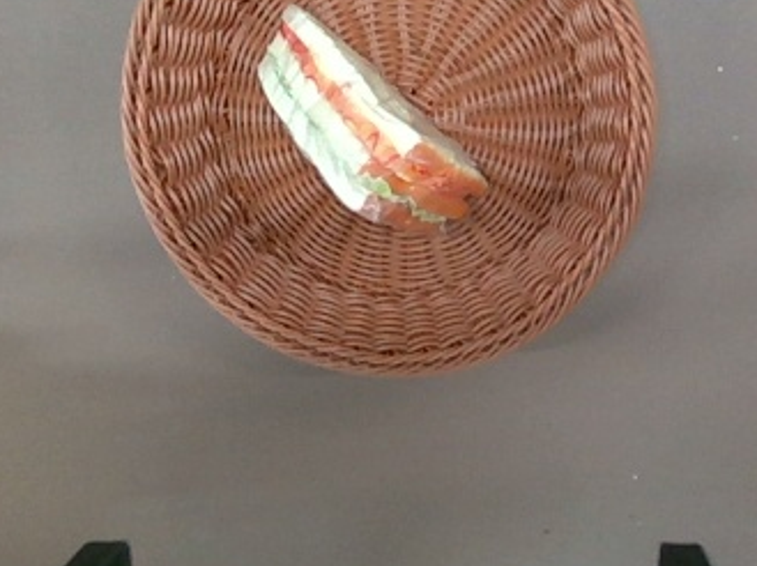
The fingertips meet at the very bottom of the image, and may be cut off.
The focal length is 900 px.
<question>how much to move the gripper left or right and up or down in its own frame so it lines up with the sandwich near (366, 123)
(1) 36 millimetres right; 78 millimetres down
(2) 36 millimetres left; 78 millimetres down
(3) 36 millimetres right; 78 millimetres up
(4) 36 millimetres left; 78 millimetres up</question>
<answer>(4) 36 millimetres left; 78 millimetres up</answer>
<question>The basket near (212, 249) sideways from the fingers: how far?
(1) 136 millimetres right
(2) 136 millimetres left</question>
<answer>(2) 136 millimetres left</answer>
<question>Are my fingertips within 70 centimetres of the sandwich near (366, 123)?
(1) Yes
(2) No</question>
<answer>(1) Yes</answer>
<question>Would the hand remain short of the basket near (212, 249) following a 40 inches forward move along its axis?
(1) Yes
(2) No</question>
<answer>(2) No</answer>
